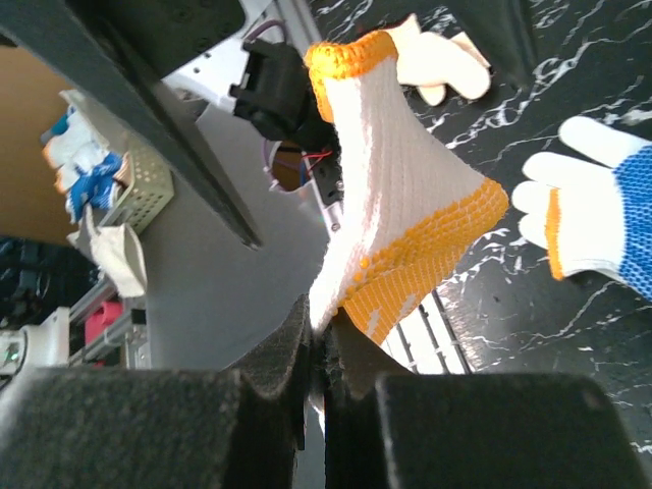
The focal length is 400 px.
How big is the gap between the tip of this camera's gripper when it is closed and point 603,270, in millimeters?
259

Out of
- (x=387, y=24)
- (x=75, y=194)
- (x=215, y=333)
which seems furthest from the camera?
(x=75, y=194)

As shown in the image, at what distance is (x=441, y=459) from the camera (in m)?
0.03

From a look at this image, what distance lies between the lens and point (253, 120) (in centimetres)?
42.2

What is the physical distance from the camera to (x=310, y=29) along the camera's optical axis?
1.948 ft

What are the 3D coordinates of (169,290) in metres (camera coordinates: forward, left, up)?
(0.685, 0.270, -0.072)

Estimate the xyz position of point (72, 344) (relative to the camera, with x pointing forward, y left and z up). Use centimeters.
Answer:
(83.8, 53.8, -20.3)

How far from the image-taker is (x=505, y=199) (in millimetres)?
162

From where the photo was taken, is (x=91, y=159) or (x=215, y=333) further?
(x=91, y=159)

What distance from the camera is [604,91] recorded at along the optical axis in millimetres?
332

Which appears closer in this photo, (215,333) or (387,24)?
(387,24)

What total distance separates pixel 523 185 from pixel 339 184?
206mm

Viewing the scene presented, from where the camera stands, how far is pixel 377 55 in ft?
0.33

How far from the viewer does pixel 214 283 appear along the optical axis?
610mm

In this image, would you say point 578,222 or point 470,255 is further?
point 470,255

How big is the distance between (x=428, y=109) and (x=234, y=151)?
13.15 inches

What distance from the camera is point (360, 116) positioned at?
0.10 m

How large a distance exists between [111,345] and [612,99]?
82.4 centimetres

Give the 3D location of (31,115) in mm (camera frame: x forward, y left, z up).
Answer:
(931, 697, 314)

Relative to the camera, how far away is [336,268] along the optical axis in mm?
110

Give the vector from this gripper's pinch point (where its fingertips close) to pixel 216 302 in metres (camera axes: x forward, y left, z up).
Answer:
(0.448, 0.162, -0.060)

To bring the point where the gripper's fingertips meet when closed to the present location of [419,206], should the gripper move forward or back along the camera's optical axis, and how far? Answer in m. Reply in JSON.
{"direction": "back", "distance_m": 0.027}

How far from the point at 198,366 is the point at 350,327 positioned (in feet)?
1.80

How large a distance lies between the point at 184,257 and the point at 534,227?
536mm

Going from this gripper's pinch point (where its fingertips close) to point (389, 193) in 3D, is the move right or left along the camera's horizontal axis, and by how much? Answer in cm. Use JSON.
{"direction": "right", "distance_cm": 2.0}

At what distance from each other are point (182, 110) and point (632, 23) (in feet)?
1.28

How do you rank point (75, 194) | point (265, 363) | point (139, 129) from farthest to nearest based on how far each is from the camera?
point (75, 194), point (139, 129), point (265, 363)
